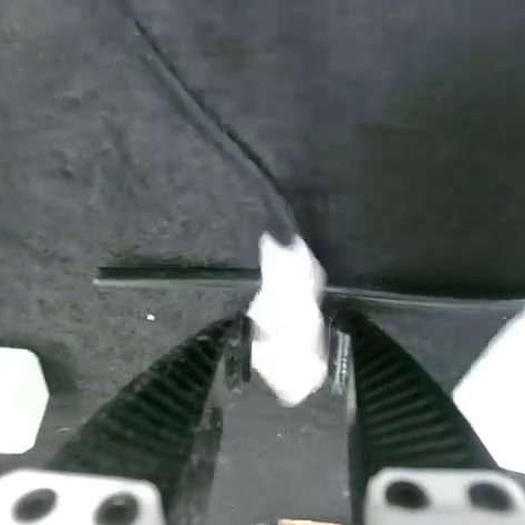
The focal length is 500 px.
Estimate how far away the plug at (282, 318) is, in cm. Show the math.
Physical size ≈ 1.8 cm
Opposite edges: (249, 319), (324, 318)
Size in pixels = √((324 - 249)² + (319 - 318)²) = 75 px
Distance = focal length × physical size / size in pixels = 500 × 1.8 / 75 = 12.0 cm
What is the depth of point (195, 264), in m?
0.119
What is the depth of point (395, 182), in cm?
10.0
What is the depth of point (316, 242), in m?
0.112
